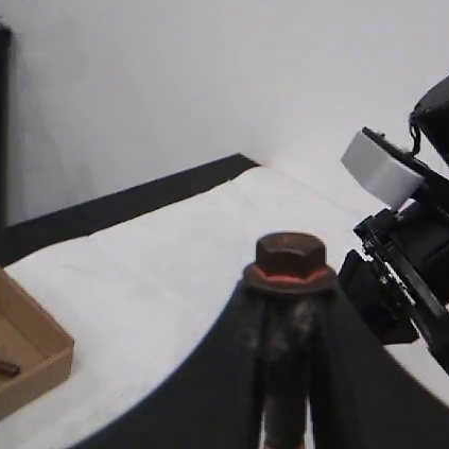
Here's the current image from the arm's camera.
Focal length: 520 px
The estimated length of the rusty bolt at (295, 255) is 1.5 cm.
